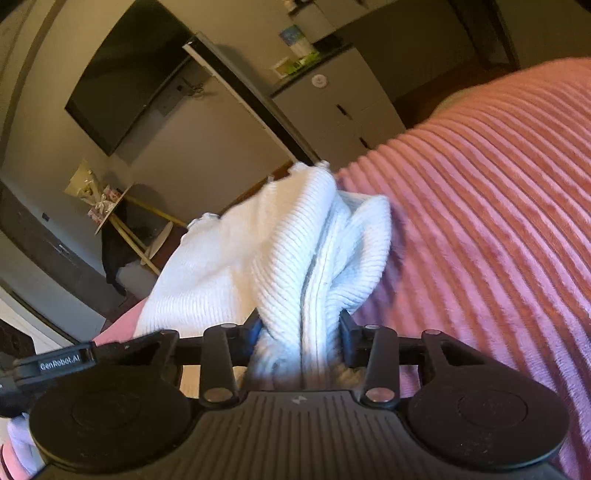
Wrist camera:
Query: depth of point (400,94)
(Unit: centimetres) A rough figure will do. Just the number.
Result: 129
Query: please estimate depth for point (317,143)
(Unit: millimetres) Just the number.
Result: 1125
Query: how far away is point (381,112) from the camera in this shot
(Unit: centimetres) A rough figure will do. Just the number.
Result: 101
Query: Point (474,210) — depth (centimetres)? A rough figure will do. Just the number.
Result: 15
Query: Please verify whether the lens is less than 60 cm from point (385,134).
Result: No
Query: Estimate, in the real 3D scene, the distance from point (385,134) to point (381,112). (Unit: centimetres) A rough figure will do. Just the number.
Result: 10
